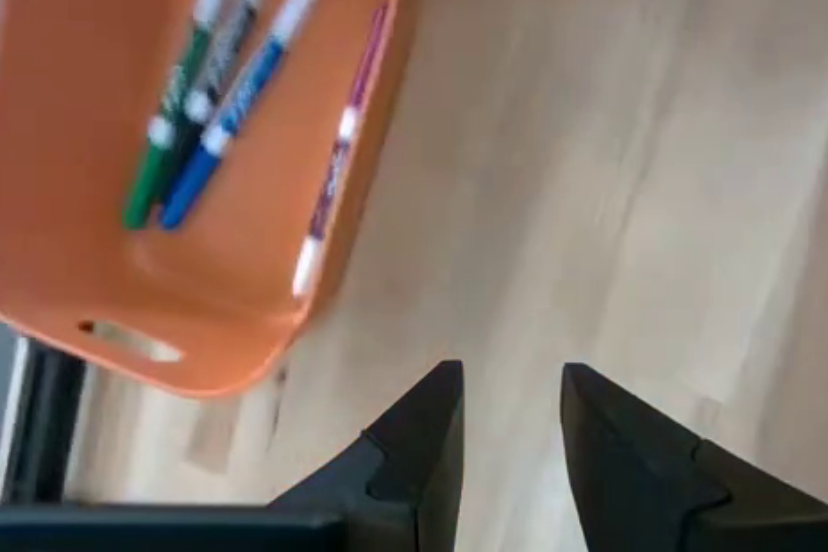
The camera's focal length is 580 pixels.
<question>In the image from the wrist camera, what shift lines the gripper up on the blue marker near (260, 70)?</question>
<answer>left by 10.8 cm; up by 6.1 cm</answer>
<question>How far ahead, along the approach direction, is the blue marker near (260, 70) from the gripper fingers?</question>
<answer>approximately 19.2 cm</answer>
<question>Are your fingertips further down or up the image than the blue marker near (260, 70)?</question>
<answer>down</answer>
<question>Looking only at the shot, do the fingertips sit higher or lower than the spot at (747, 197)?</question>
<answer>lower</answer>
